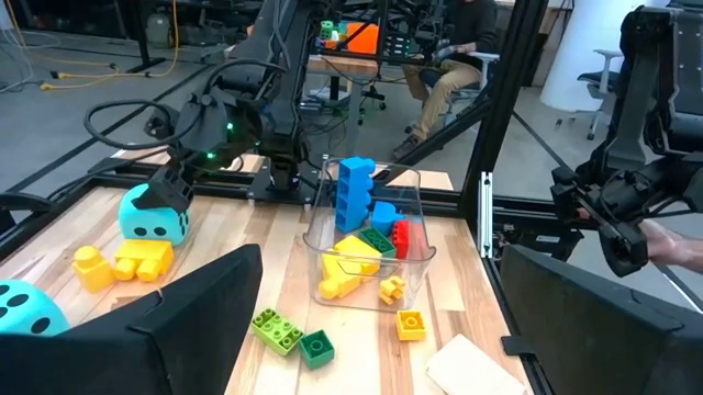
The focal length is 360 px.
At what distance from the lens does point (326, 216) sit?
0.67 meters

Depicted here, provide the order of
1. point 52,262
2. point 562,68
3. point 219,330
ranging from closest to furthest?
point 219,330 → point 52,262 → point 562,68

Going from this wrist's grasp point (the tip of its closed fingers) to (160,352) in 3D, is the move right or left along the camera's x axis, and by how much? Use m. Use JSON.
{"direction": "left", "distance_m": 0.043}

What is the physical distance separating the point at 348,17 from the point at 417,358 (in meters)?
2.11

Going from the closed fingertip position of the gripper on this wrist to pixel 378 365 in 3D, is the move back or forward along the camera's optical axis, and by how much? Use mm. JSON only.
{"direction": "forward", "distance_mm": 316}

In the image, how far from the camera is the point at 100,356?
0.05 meters

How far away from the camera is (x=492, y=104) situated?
0.58 meters

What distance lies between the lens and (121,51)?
450.6 centimetres

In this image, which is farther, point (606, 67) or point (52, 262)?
point (606, 67)

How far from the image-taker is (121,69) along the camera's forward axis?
4.03 metres

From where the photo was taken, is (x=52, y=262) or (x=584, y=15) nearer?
(x=52, y=262)

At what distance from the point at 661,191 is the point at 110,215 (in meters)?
0.87

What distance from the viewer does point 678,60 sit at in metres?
0.49

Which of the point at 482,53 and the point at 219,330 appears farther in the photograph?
the point at 482,53

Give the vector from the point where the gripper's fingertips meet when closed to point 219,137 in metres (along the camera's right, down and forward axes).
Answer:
(-0.169, -0.094, 0.310)

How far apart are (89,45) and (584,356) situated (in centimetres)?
602.4

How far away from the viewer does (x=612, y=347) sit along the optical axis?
0.221 ft

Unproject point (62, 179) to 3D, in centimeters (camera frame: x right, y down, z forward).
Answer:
(-185.5, -13.7, 223.6)

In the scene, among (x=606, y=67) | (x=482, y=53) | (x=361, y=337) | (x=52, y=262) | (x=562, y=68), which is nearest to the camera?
(x=361, y=337)

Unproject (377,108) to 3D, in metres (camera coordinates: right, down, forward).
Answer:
(0.242, -0.952, 3.651)

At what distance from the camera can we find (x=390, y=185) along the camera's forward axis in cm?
66.0

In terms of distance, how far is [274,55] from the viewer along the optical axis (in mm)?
490

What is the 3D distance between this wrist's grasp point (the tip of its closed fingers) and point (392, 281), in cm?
37.9

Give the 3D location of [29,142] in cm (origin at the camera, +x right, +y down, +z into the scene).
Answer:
(-236.3, -42.8, 256.1)

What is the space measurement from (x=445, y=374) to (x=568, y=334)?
37.0 centimetres

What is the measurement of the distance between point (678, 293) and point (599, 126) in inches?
103.13

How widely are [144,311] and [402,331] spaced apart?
0.42 m
